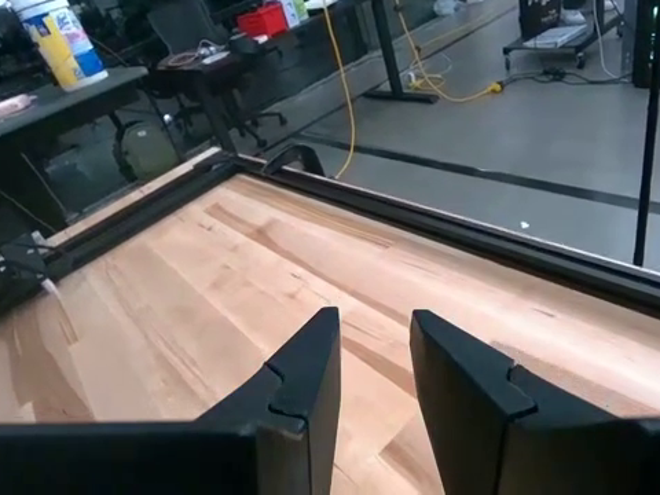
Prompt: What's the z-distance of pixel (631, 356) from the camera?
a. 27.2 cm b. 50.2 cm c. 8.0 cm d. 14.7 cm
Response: a

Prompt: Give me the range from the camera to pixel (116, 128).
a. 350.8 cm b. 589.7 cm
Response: a

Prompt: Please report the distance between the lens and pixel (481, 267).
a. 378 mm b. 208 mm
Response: a

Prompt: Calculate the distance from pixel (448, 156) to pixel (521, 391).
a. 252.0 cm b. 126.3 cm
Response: a

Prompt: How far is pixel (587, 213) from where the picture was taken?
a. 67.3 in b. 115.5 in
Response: a

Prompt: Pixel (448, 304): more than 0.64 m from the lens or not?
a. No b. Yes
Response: a

